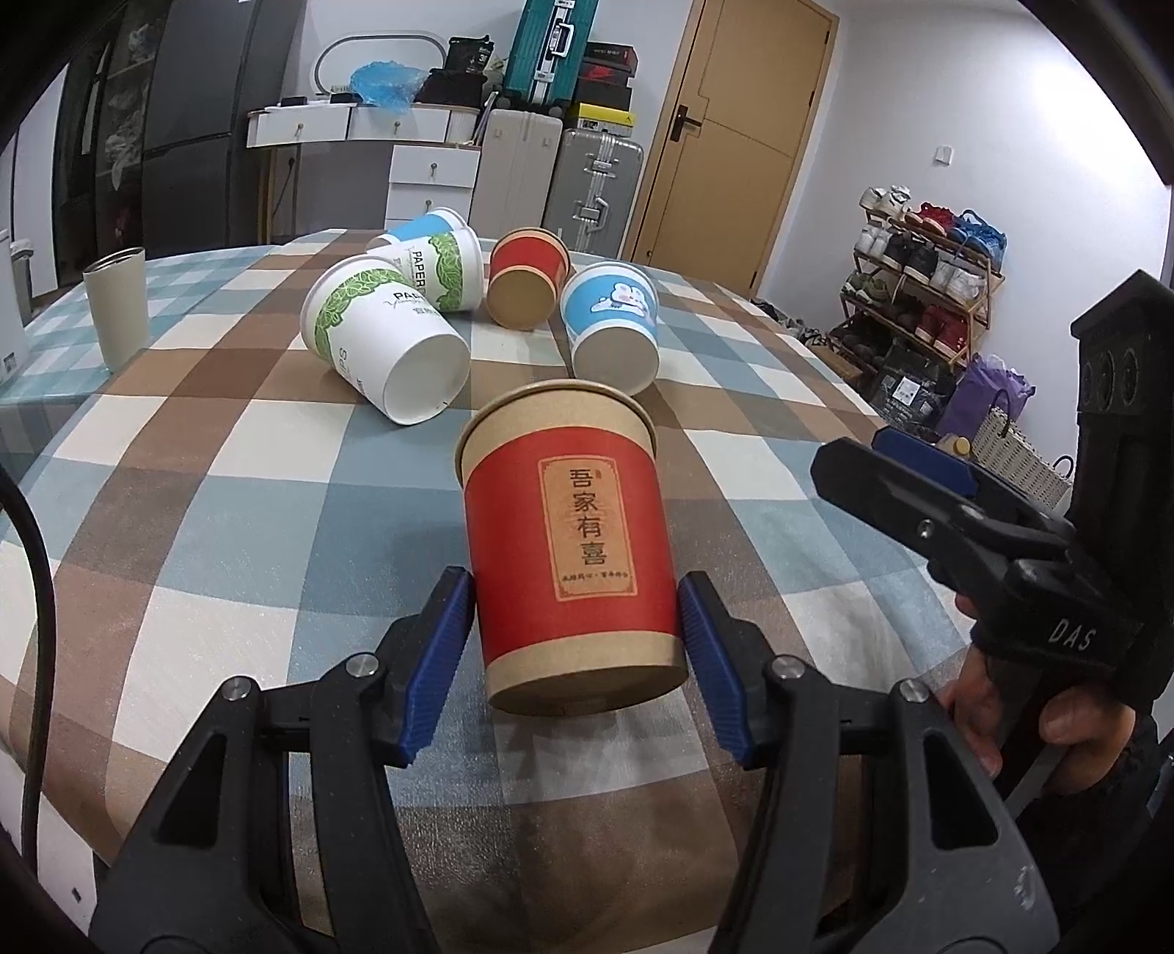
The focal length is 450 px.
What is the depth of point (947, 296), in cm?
125.3
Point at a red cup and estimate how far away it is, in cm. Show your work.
Location: (556, 465)
Endpoints: (472, 560), (667, 534)
Apparent size = √((667 − 472)² + (560 − 534)²) = 197 px
Physical size ≈ 5.4 cm
Distance from the camera = focal length × physical size ÷ apparent size = 450 × 5.4 ÷ 197 = 12.3 cm
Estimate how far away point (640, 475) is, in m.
0.13
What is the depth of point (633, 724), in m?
0.14
